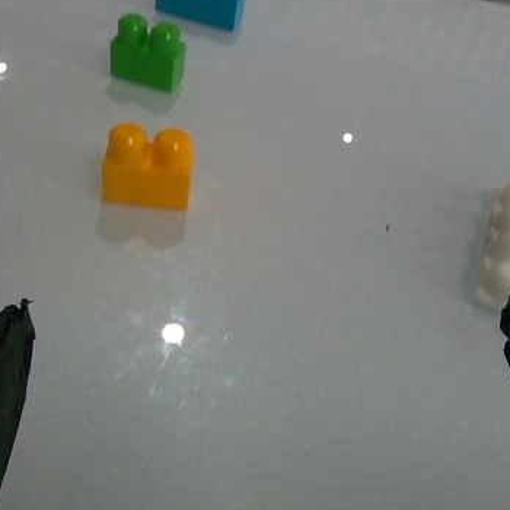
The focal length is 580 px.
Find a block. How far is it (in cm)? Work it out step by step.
Pixel: (146, 172)
Edges: (103, 160), (192, 170)
Apparent size = sqrt((192 - 103)^2 + (170 - 160)^2) = 90 px
Physical size ≈ 6.2 cm
Distance = focal length * physical size / apparent size = 580 * 6.2 / 90 = 40.0 cm
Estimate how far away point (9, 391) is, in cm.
8.8
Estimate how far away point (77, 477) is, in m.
0.286
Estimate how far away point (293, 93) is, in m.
0.562
